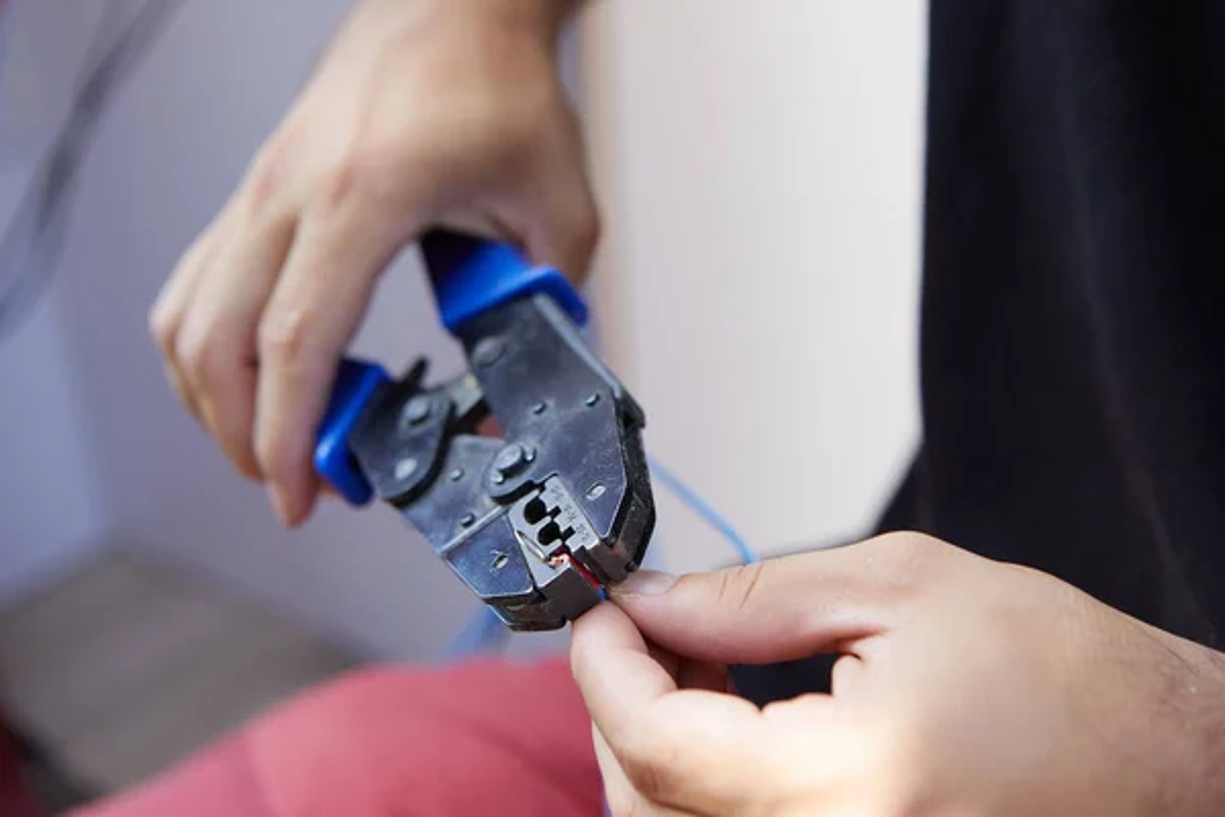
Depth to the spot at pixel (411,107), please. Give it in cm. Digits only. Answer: 62.9
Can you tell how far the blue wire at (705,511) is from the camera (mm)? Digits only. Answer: 618
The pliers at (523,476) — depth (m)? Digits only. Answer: 0.516
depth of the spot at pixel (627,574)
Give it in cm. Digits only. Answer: 48.4
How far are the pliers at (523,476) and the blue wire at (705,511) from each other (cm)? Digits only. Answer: 11.8
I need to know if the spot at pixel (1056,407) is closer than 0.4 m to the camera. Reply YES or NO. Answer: NO.
